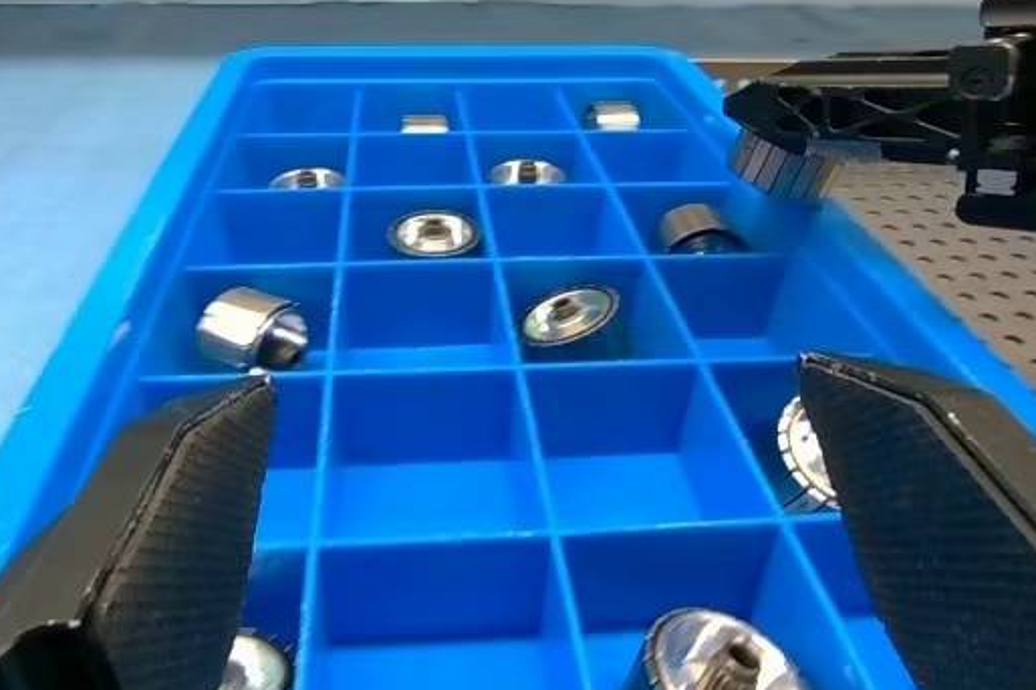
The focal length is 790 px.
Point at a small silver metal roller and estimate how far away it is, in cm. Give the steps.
Position in the image: (248, 327)
Edges: (196, 327), (305, 327)
Size in pixels = 305 - 196 = 109 px
True size: about 3.3 cm
Depth = focal length * true size / size in pixels = 790 * 3.3 / 109 = 23.9 cm
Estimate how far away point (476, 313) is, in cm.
27.4
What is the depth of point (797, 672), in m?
0.15
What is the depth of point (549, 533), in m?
0.17
